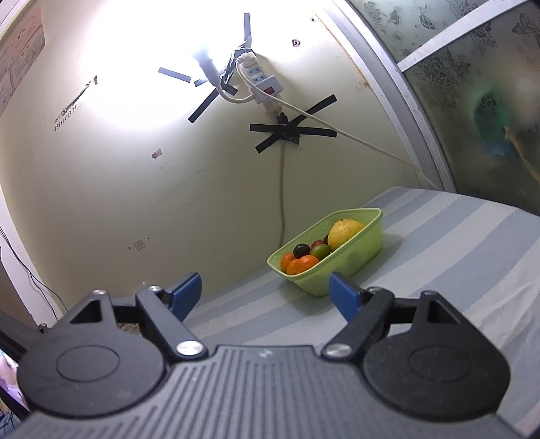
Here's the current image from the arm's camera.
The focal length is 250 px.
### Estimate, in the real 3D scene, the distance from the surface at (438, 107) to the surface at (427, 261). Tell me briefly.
The distance is about 14.8 inches.

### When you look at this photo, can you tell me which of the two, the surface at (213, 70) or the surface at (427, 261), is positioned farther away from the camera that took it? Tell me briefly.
The more distant is the surface at (213, 70).

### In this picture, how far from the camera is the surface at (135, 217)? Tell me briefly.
25.2 inches, roughly.

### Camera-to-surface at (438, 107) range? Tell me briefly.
It's 16.1 inches away.

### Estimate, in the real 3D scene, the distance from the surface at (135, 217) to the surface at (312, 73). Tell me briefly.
Best guess: 23.8 inches.

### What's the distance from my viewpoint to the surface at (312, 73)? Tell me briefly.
Around 21.5 inches.

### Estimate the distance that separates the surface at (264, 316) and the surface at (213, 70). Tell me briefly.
Looks like 19.0 inches.

